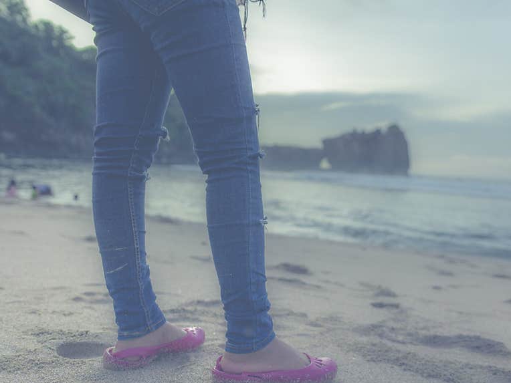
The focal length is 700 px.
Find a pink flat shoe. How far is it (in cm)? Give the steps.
Position in the image: (280, 377)
Opposite edges: (213, 380), (336, 372)
Size in pixels = √((336 - 213)² + (380 - 372)²) = 123 px
Physical size ≈ 23.0 cm
Depth = focal length × physical size / size in pixels = 700 × 23.0 / 123 = 130.9 cm
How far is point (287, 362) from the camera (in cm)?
132.1
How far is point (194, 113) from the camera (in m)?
1.260
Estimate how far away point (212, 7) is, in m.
1.214
